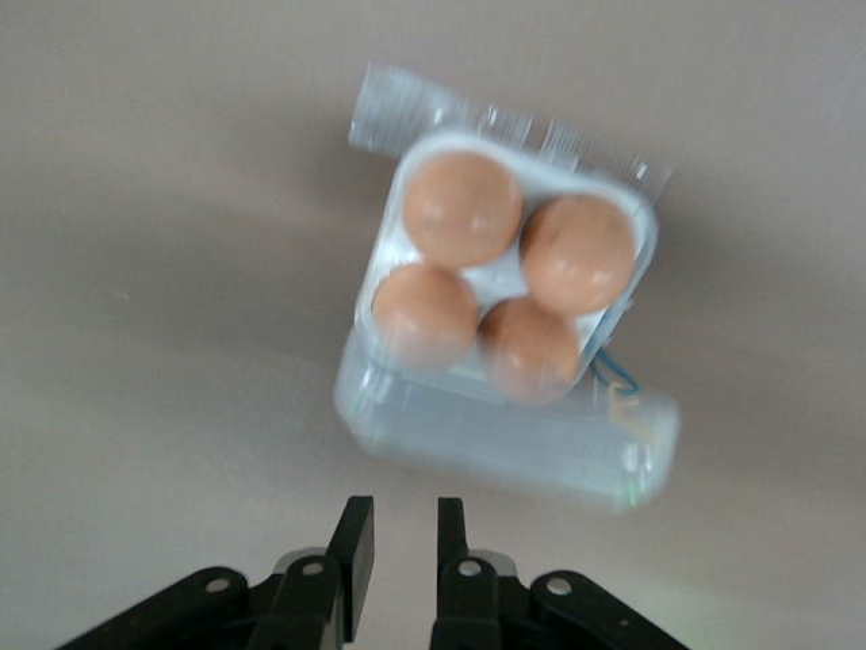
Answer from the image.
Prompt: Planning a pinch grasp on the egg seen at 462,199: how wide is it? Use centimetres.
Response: 4.2 centimetres, roughly.

